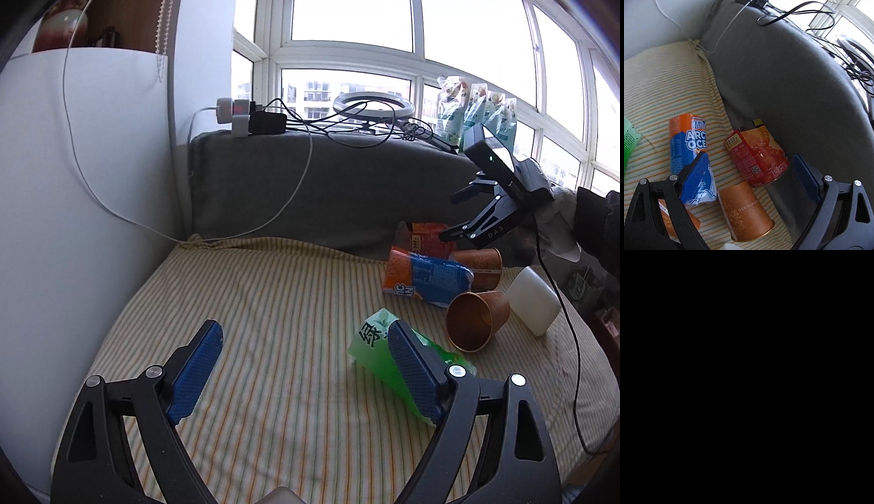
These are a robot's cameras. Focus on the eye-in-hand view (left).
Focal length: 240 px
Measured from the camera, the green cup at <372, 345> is 19 cm away.
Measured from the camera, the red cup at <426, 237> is 34 cm away.
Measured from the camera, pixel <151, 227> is 36 cm away.
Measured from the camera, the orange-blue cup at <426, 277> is 27 cm away.
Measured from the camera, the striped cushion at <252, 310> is 28 cm away.
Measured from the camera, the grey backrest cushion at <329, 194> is 38 cm away.
